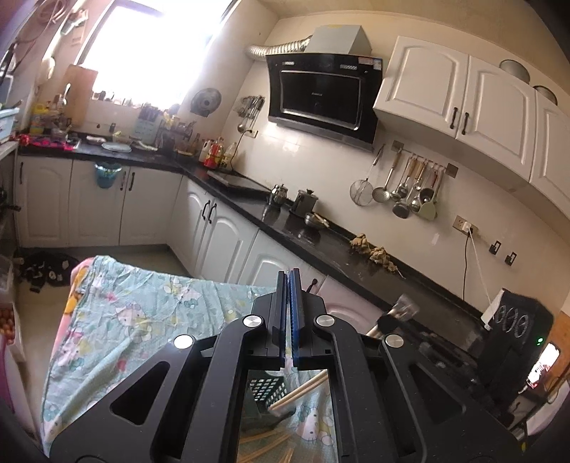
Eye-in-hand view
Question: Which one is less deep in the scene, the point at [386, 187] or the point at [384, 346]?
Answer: I'd say the point at [384, 346].

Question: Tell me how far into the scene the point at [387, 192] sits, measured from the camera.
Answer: I'd say 1186mm.

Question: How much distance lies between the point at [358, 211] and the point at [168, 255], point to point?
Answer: Straight line: 1398mm.

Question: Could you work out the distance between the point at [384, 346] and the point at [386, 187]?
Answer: It comes to 1300mm.

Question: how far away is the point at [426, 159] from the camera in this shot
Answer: About 1050mm.

